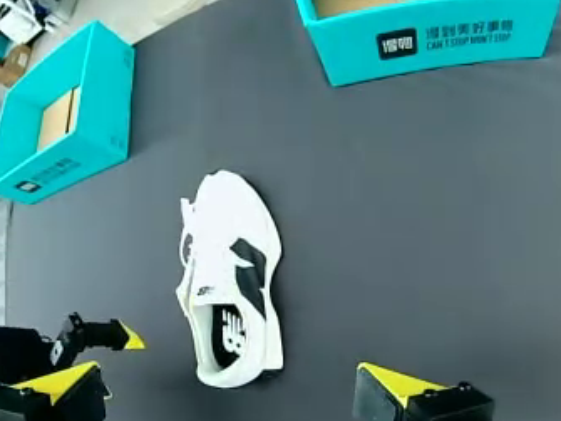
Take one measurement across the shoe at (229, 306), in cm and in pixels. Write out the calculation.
True size ≈ 28.6 cm
Opposite edges: (227, 171), (231, 388)
Size in pixels = √((231 − 227)² + (388 − 171)²) = 217 px
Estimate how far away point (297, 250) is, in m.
0.467
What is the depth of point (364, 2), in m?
0.469
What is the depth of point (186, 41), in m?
0.645
